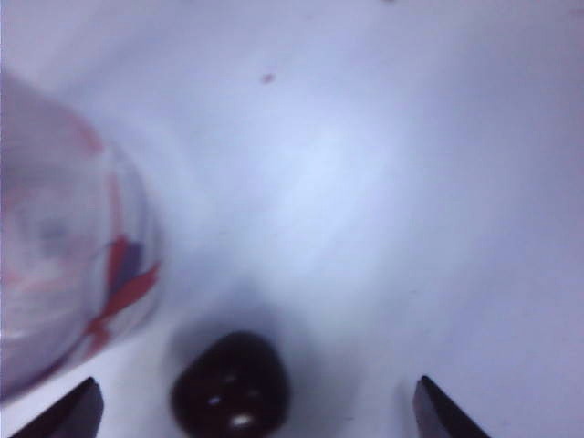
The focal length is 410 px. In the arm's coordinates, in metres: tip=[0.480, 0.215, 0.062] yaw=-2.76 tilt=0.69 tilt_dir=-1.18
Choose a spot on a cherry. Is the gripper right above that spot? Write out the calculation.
Cherry: at (230, 384)
Going straight down, the gripper lands at: (261, 372)
Offset right in the picture ≈ -0.007 m
Offset up in the picture ≈ -0.002 m
Picture right, in the arm's axes = (cos(yaw), sin(yaw)) = (cos(-2.76), sin(-2.76)) = (-0.928, -0.372)
Picture up, in the arm's axes = (-sin(yaw), cos(yaw)) = (0.372, -0.928)
Move = offset right × picture right + offset up × picture up = -0.007 × (-0.928, -0.372) + (-0.002) × (0.372, -0.928) = (0.006, 0.004) m
Goal = tip + move = (0.480, 0.215) + (0.006, 0.004) = (0.486, 0.219) m
Length of the move = √(0.006² + 0.004²) = 0.007 m
Lined up (within 0.02 m)? 0.007 < 0.02, so yes
